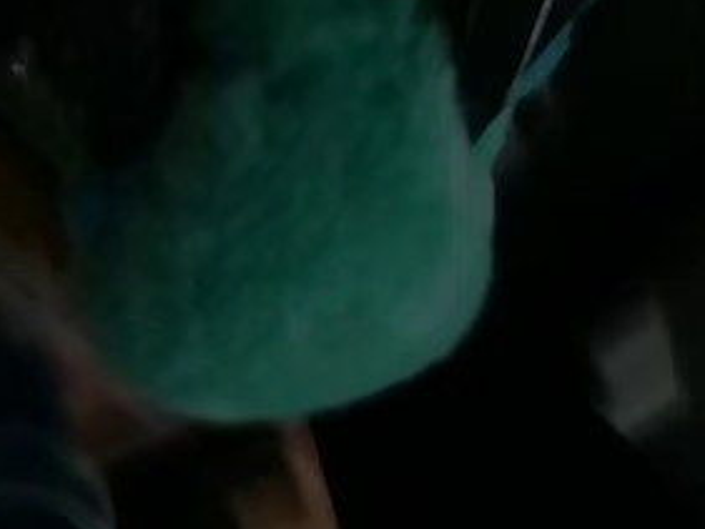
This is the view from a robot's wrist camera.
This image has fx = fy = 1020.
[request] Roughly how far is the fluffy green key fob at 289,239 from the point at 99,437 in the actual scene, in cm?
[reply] 85.6
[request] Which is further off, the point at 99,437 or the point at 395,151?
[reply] point at 99,437
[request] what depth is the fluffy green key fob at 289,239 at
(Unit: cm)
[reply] 7.5
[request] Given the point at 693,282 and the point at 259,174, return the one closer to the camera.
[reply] point at 259,174
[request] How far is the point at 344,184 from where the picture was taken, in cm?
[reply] 7.3
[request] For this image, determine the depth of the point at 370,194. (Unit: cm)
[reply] 7.4
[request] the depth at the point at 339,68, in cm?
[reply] 7.1
